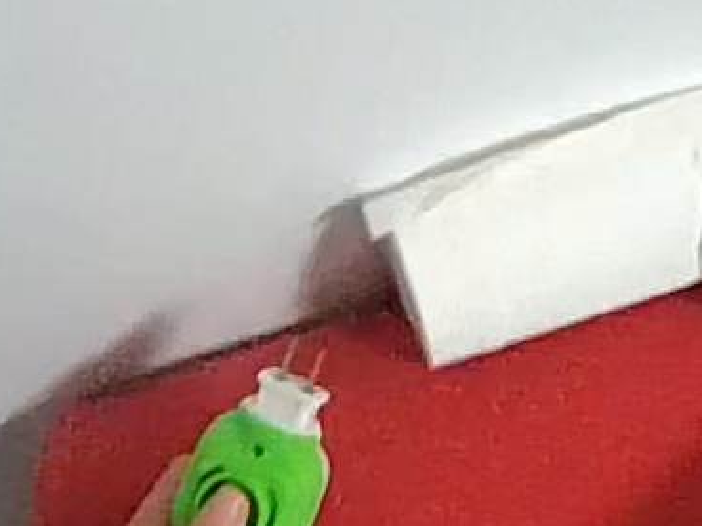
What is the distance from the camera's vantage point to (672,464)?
729 mm

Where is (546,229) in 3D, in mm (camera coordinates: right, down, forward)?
(79, -14, 464)

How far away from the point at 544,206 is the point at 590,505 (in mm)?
342

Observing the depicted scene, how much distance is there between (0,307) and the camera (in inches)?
28.71

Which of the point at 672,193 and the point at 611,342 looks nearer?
the point at 672,193

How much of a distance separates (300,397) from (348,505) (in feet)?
1.163

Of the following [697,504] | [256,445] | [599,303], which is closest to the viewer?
[256,445]

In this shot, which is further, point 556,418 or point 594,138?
point 556,418

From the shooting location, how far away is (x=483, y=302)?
0.469m

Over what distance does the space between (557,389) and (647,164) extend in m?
0.313

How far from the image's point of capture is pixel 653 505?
733mm

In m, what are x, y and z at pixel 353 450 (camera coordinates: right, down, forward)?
(0.002, 0.122, 0.764)

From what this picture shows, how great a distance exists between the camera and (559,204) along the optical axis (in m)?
0.461

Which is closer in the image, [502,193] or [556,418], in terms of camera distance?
[502,193]

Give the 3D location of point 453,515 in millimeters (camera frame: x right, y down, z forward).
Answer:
(66, 163, 755)

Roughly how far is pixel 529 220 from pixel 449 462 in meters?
0.334

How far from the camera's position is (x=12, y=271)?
2.383ft

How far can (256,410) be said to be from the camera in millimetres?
423

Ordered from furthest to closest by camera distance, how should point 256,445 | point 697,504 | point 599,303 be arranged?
point 697,504 → point 599,303 → point 256,445

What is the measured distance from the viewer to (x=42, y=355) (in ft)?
2.477

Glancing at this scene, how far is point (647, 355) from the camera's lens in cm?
73.1

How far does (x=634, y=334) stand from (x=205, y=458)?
0.383m

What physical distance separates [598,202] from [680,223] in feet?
0.114
